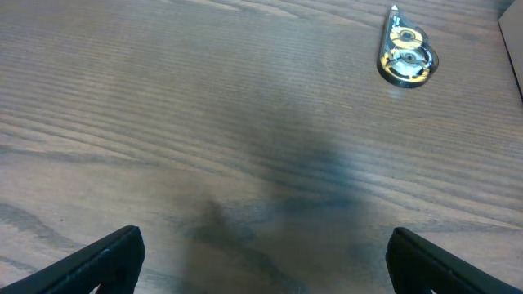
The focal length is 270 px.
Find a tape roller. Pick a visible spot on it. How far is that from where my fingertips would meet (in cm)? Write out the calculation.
Where the fingertips would meet: at (260, 241), depth ≈ 9.5 cm
Tape roller: at (407, 58), depth ≈ 22.5 cm
Forward = object depth - fingertip depth = 22.5 - 9.5 = 13.0 cm
Right of the fingertips ≈ 12.4 cm
Down from the fingertips ≈ -11.0 cm
Distance = √(forward² + right² + down²) = √(13.0² + 12.4² + (-11.0)²) = 21.1 cm
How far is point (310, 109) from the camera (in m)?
0.215
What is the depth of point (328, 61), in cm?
24.0
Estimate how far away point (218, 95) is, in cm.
22.3
